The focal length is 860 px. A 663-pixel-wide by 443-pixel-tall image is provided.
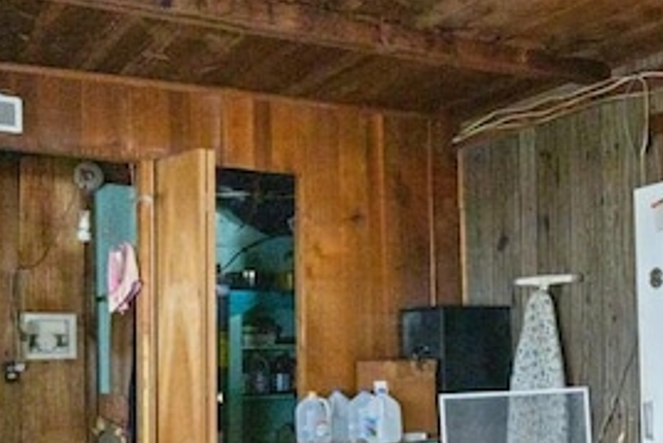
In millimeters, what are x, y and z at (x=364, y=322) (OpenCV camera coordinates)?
(172, 517, 4287)

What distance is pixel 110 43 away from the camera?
11.3ft

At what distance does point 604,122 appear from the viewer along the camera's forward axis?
375cm

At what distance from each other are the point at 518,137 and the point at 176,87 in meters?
1.63

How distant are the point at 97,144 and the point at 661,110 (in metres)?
2.36

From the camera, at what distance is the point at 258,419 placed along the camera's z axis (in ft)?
15.0

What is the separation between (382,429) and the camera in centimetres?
388

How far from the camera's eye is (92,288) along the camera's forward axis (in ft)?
15.6

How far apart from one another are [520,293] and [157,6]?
2.18 meters

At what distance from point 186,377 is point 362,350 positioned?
97 cm

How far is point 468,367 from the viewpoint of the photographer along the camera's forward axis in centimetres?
401

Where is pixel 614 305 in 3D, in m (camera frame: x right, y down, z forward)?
(1.21, 0.36, 3.57)

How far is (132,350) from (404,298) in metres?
1.38

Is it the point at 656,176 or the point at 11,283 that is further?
the point at 11,283

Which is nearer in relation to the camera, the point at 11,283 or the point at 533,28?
the point at 533,28

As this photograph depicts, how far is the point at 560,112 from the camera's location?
3951mm

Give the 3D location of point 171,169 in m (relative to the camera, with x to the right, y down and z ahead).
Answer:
(-0.69, -0.21, 3.86)

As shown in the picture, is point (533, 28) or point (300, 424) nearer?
point (533, 28)

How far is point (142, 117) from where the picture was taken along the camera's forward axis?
3926 millimetres

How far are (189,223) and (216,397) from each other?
75 centimetres

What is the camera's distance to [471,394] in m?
3.86
